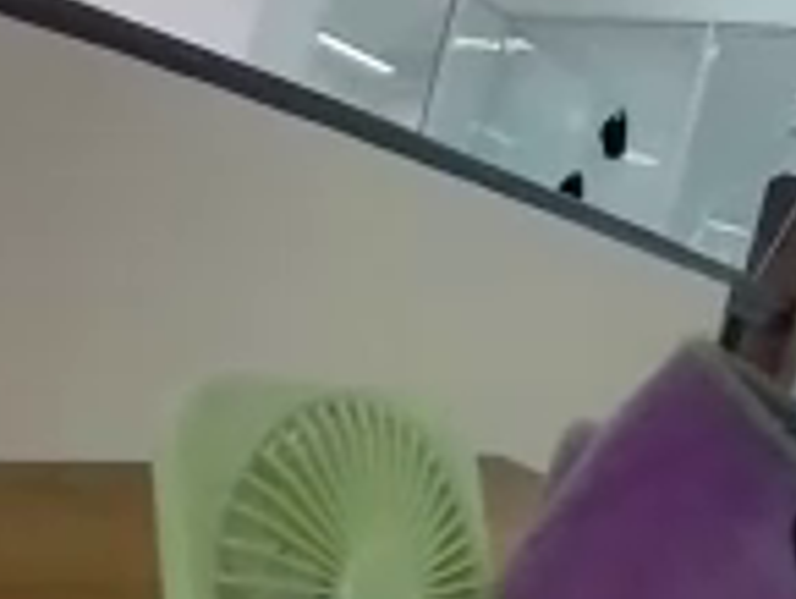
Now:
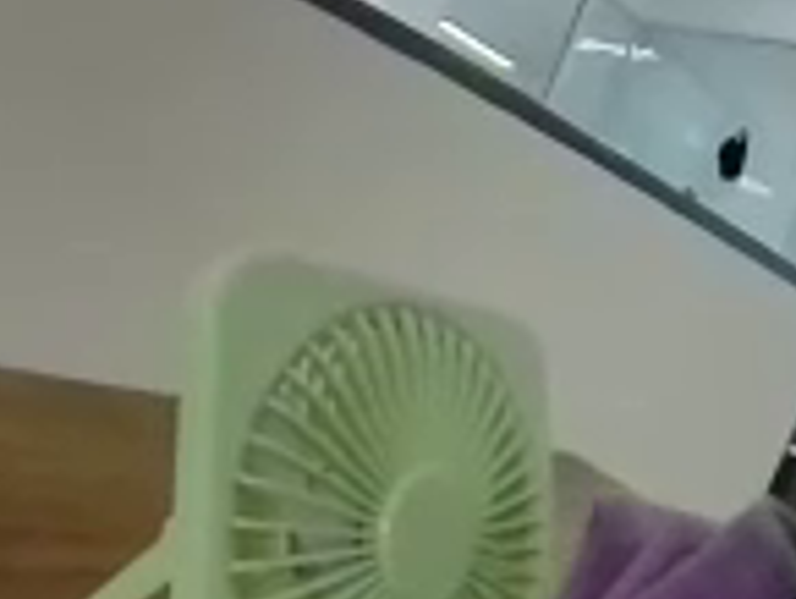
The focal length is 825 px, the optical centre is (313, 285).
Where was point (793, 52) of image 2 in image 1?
[661, 29]
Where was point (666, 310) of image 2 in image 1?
[566, 310]
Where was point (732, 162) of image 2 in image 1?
[615, 139]
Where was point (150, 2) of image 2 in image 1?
[55, 104]
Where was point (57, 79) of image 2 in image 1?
out of view
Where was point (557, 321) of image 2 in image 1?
[465, 338]
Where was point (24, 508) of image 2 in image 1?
[11, 598]
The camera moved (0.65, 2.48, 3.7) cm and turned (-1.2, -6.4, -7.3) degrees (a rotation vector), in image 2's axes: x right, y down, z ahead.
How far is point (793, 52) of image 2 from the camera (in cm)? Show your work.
Same point in image 1: (661, 29)
Lens distortion: too large to triangulate
Estimated depth ≈ 351.8 cm
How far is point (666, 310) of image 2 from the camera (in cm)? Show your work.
Same point in image 1: (566, 310)
Lens distortion: too large to triangulate
Estimated depth ≈ 78.1 cm
